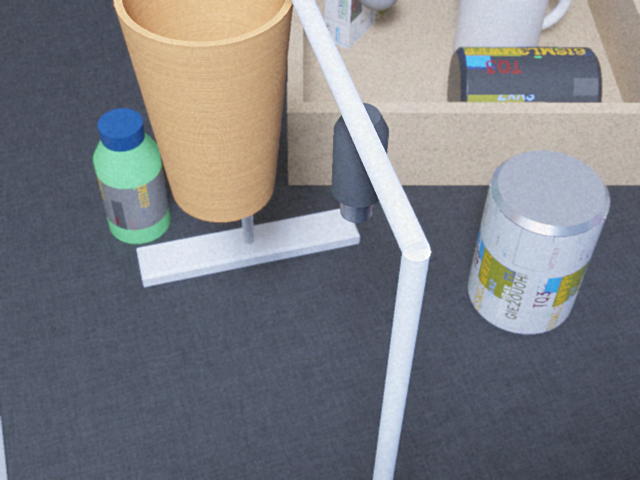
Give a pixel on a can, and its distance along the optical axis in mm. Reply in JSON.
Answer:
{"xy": [536, 240], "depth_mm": 544}

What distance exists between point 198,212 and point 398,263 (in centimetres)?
26.7

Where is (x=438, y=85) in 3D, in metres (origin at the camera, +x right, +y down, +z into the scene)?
(0.104, -0.136, 0.789)

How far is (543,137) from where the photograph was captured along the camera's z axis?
676 millimetres

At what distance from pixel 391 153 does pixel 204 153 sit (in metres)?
0.322

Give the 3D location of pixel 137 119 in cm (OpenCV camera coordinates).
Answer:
(-12.4, -8.2, 61.2)

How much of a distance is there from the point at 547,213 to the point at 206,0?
25.5 cm

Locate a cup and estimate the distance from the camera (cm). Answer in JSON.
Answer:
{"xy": [213, 96], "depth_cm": 35.5}

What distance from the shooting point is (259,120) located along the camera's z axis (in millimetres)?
378

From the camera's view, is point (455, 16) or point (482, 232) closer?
point (482, 232)

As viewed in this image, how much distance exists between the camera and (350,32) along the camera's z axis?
808 millimetres

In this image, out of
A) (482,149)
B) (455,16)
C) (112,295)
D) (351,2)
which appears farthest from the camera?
(455,16)

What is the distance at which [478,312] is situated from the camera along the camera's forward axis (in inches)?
24.84

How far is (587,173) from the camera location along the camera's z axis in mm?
567

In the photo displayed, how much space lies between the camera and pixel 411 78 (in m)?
0.795

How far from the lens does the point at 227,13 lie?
399mm

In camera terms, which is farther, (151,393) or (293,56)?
(293,56)

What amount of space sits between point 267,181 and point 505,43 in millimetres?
417

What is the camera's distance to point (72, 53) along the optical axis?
0.816 m
